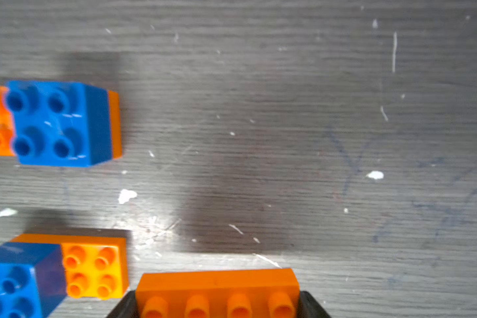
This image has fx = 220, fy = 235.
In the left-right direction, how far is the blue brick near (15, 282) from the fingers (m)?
0.098 m to the left
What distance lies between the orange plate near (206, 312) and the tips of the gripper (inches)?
0.7 in
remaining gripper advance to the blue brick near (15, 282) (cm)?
0.7 cm
